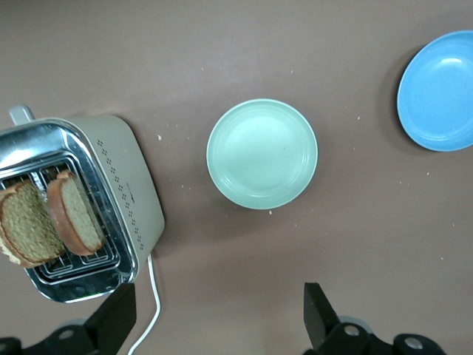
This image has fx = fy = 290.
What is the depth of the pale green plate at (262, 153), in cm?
52.3
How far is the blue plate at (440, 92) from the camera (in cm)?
48.9
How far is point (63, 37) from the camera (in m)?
0.484
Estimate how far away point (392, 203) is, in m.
0.565
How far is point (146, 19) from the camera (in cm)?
47.8
